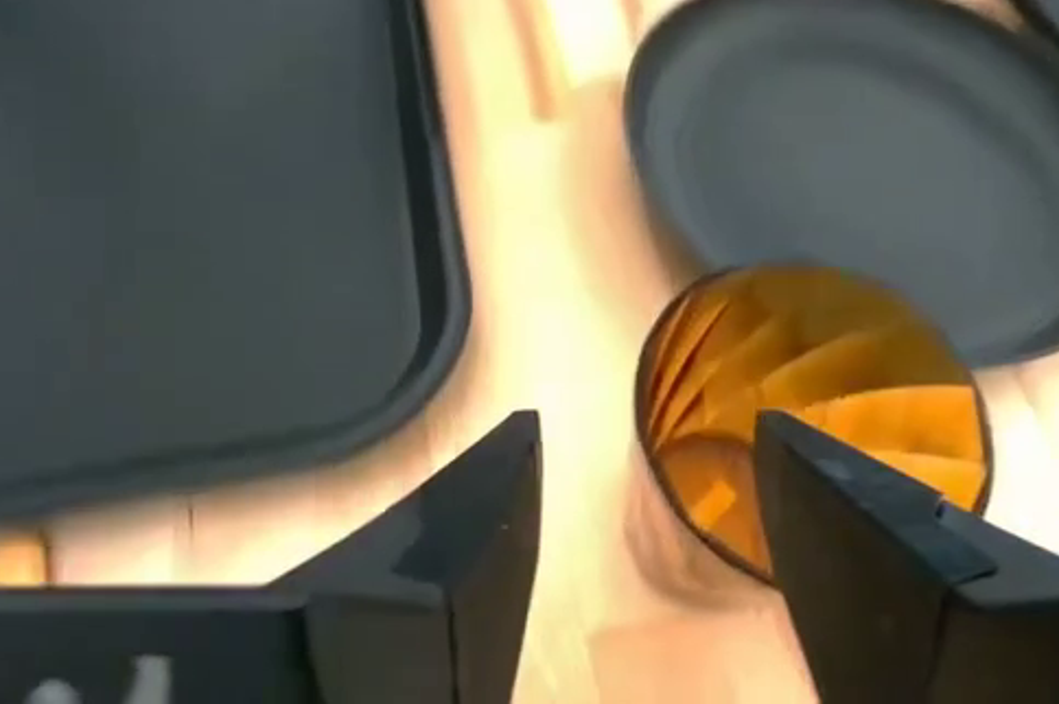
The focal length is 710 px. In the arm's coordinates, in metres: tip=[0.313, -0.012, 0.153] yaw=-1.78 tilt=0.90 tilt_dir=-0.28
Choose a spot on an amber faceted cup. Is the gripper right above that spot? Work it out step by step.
Amber faceted cup: at (793, 339)
Spot straight below the gripper: (577, 603)
Gap right in the image ~ 0.053 m
Gap up in the image ~ 0.056 m
Image right, in the arm's axes = (cos(yaw), sin(yaw)) = (cos(-1.78), sin(-1.78)) = (-0.208, -0.978)
Image up, in the arm's axes = (-sin(yaw), cos(yaw)) = (0.978, -0.208)
Move = gap right * image right + gap up * image up = 0.053 * (-0.208, -0.978) + 0.056 * (0.978, -0.208) = (0.044, -0.063) m
Goal = tip + move = (0.313, -0.012) + (0.044, -0.063) = (0.357, -0.075) m
Length of the move = sqrt(0.044**2 + (-0.063)**2) = 0.077 m
Lined up (within 0.02 m)? 0.077 >= 0.02, so no
